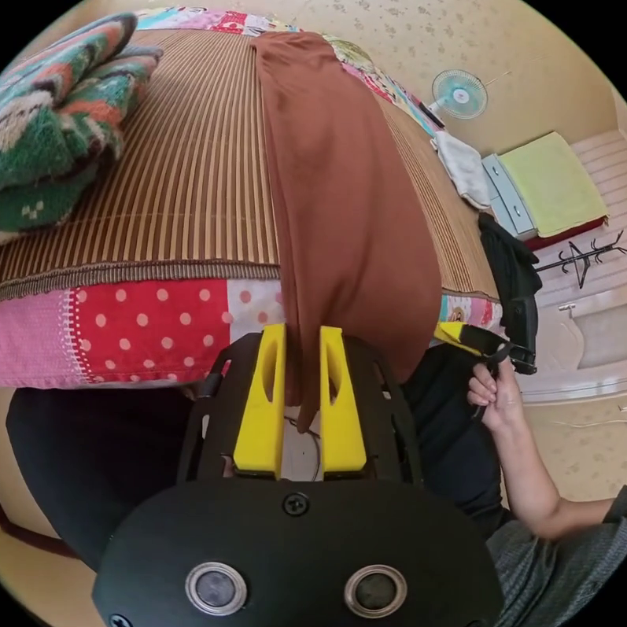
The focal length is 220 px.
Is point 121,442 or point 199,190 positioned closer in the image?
point 121,442

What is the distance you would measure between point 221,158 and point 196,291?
15.7cm

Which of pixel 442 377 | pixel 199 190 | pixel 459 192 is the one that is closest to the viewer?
pixel 199 190

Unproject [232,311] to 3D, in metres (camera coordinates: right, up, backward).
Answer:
(-0.068, 0.003, -0.180)

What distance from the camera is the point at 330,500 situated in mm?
43

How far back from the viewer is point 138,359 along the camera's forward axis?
14.3 centimetres

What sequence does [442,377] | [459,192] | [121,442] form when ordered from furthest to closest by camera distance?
[459,192], [442,377], [121,442]

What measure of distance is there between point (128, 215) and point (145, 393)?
0.188 metres

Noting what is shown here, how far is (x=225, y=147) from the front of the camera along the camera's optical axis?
205mm

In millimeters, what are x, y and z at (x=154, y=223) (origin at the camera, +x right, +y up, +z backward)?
(-134, 80, -152)

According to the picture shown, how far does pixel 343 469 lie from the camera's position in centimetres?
5.7

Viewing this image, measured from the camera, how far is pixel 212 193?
18.5 cm

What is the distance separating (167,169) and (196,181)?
35 mm

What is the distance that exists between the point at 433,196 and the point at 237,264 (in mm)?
582

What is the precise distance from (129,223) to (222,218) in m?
0.084

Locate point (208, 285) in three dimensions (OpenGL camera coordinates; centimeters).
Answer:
(-8.6, 2.4, -16.9)

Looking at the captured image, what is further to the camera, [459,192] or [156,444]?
[459,192]

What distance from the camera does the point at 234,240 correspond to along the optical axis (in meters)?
0.183

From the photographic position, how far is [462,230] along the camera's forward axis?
0.572 meters

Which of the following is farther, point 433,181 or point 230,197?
point 433,181

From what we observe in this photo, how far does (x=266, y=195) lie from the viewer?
0.215m

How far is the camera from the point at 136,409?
0.170 m

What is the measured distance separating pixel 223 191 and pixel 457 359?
585mm
